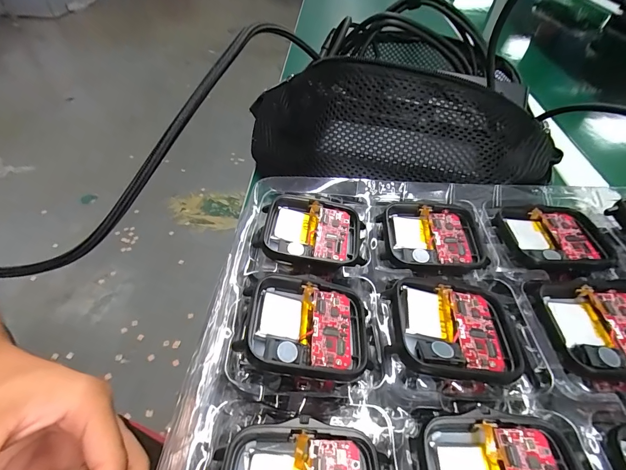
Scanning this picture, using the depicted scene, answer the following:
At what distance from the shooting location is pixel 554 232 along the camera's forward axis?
16.2 cm

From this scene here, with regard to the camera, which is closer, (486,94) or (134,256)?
(486,94)

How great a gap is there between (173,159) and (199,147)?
12.0cm

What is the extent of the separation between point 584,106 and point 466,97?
0.262 feet

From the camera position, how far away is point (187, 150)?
1.477 metres

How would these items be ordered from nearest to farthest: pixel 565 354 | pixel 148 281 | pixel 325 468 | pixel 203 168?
pixel 325 468 < pixel 565 354 < pixel 148 281 < pixel 203 168

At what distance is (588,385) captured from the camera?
118 mm

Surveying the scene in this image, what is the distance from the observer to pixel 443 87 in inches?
9.27

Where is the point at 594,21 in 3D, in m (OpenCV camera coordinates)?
(0.794, -0.603, 0.972)

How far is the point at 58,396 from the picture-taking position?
0.636ft

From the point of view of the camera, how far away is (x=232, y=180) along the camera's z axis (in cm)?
149.2

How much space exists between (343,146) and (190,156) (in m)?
1.367

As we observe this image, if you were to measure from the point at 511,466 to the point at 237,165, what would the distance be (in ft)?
4.852

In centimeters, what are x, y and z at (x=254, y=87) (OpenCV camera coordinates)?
(-22.6, -57.5, 134.2)

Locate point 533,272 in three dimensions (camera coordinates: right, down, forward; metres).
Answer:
(0.093, 0.016, 0.145)

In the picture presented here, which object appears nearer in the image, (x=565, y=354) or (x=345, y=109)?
(x=565, y=354)

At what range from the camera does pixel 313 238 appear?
6.24 inches

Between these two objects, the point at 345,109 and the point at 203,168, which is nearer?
the point at 345,109

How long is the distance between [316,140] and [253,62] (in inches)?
50.21

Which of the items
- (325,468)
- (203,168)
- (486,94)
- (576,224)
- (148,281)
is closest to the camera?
(325,468)

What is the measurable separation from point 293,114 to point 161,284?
96.3 cm

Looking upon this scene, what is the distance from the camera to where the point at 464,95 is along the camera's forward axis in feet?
0.772

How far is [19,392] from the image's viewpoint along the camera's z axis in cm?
18.7
